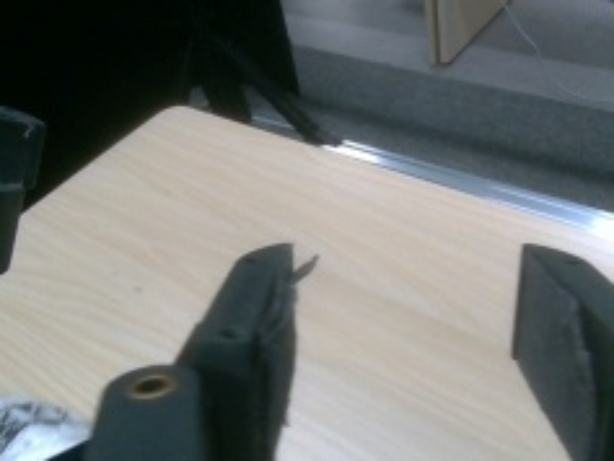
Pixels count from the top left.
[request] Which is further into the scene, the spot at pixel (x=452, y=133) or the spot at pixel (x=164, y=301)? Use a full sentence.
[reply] For the spot at pixel (x=452, y=133) versus the spot at pixel (x=164, y=301), the deeper object is the spot at pixel (x=452, y=133).
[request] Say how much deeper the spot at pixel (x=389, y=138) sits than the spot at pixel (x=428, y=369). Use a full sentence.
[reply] Depth-wise, the spot at pixel (x=389, y=138) exceeds the spot at pixel (x=428, y=369) by 1.16 meters.
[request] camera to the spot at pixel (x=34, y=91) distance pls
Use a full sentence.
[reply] Seen from the camera, the spot at pixel (x=34, y=91) lies at a depth of 1.22 meters.
